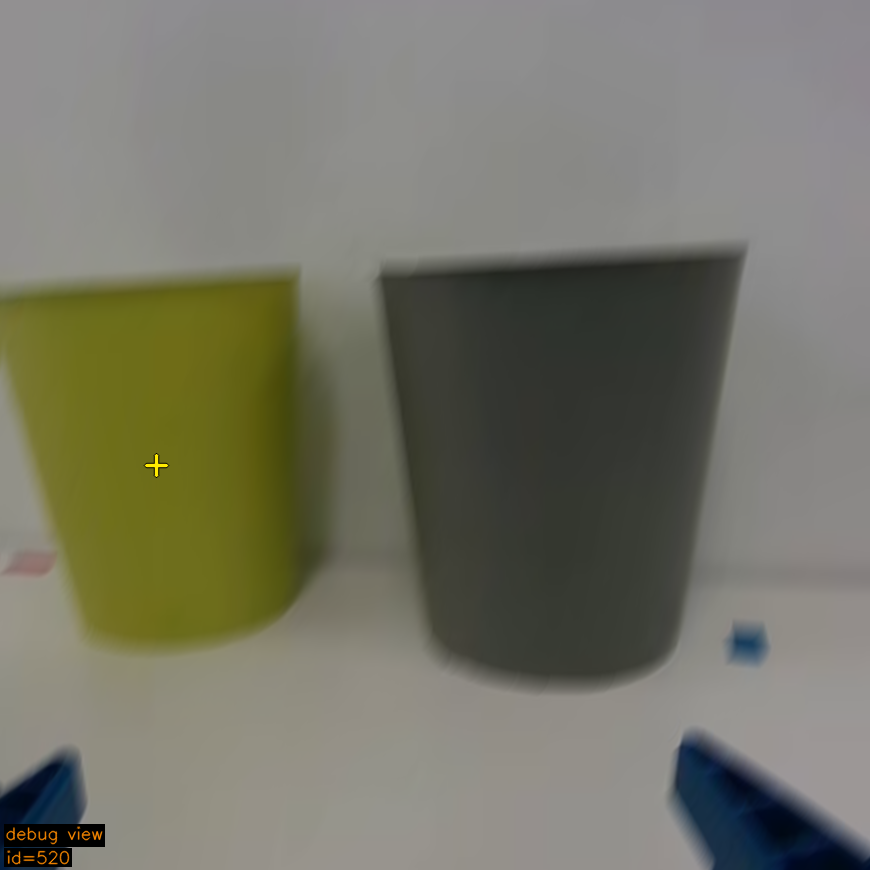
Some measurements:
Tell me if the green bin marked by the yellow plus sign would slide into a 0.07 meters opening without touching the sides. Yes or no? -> No.
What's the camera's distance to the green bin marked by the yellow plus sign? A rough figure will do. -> ~0.47 meters.
